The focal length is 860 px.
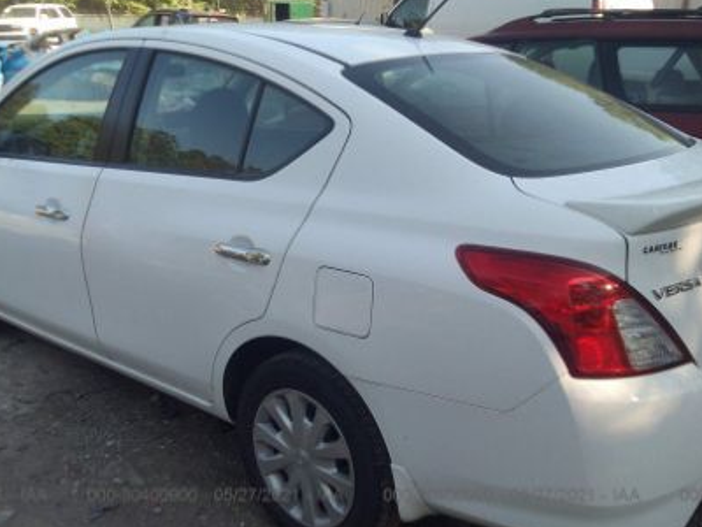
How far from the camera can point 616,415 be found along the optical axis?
2.01 metres

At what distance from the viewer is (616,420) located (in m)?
2.01

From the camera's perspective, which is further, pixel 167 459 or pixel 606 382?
pixel 167 459

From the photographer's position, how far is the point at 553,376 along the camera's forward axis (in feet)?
6.64

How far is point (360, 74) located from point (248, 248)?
0.65m

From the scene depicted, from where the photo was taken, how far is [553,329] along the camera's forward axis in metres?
2.03

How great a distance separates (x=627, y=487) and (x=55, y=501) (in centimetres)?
205

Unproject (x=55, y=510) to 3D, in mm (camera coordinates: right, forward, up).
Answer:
(-1045, 3039, -873)

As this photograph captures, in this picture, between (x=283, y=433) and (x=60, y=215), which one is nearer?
(x=283, y=433)

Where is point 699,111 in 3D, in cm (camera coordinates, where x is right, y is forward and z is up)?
(201, 491, 88)

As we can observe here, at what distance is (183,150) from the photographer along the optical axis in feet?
9.98

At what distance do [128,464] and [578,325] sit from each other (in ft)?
6.62

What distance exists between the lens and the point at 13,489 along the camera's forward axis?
3.17 metres

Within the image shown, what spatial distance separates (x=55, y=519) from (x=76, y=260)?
96 cm

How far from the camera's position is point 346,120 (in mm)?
2557

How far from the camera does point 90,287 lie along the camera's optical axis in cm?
329

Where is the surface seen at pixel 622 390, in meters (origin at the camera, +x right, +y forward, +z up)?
(0.65, 2.02, -0.30)

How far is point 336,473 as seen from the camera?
8.51 feet

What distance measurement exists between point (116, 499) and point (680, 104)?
3814 mm

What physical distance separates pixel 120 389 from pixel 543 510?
7.81 feet

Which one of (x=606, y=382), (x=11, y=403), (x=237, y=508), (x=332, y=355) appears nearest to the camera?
(x=606, y=382)

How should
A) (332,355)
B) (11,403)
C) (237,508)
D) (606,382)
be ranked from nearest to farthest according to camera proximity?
1. (606,382)
2. (332,355)
3. (237,508)
4. (11,403)

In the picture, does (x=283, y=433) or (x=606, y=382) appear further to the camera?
(x=283, y=433)
